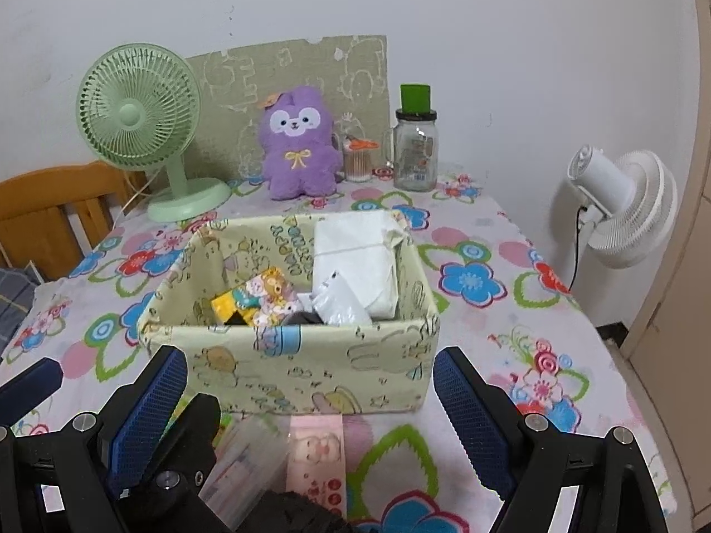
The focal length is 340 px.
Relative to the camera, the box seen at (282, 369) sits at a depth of 215 mm.
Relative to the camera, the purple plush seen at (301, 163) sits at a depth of 583 mm.
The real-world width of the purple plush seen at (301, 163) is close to 128 mm.
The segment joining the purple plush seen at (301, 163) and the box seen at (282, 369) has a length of 438 mm.
